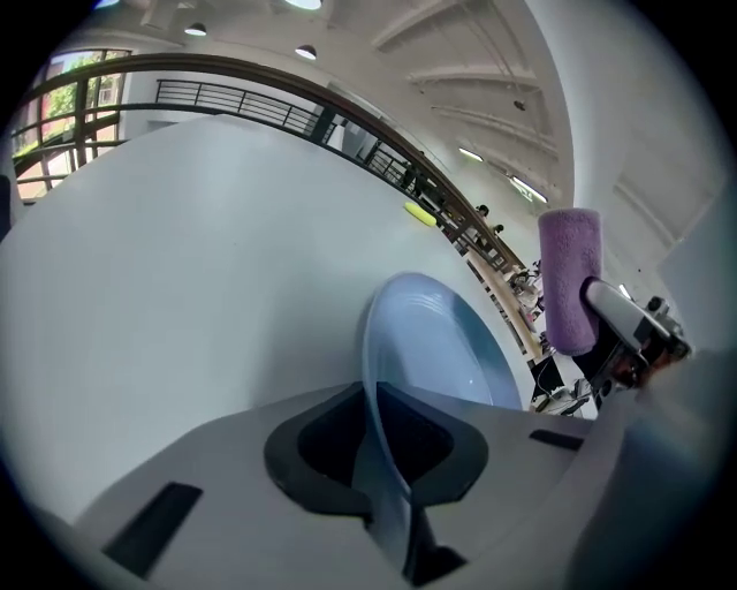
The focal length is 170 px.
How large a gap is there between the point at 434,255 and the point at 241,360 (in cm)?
44.9

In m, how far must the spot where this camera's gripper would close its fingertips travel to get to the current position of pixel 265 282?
0.11

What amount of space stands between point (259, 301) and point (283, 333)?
0.093ft

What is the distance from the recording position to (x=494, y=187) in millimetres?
4249

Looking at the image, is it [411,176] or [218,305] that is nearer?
[218,305]

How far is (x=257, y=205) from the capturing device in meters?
0.16

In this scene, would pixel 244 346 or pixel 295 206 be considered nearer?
pixel 244 346

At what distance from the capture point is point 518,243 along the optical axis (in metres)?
4.19

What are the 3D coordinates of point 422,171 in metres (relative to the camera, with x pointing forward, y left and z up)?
(0.858, -0.316, 0.741)

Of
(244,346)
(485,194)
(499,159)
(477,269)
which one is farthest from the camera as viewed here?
(485,194)

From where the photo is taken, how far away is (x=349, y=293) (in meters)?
0.16

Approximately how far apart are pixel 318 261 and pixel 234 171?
0.639 ft

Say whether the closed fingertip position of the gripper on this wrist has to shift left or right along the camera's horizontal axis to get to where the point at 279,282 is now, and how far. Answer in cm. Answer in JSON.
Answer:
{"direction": "left", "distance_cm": 7.6}

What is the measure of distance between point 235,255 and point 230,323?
5.9 centimetres

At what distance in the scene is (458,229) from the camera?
1355 millimetres

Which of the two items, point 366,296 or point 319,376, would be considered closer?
point 319,376

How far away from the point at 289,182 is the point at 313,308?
0.772 ft

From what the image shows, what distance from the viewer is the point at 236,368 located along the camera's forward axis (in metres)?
0.08

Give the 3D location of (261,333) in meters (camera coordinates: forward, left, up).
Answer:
(0.097, 0.065, -0.022)

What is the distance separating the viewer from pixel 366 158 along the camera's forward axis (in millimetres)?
5015

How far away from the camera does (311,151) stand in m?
0.44

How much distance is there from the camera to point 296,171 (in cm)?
28.0

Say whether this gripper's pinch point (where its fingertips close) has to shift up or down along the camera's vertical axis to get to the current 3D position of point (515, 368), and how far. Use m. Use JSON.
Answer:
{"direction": "down", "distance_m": 0.111}

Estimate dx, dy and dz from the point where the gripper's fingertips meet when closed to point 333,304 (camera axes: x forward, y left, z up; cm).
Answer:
(3.5, 3.7, 4.8)

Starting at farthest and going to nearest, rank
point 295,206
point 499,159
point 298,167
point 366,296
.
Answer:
1. point 499,159
2. point 298,167
3. point 295,206
4. point 366,296

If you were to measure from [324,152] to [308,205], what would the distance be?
499 mm

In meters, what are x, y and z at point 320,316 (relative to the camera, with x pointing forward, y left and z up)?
(0.131, 0.036, -0.014)
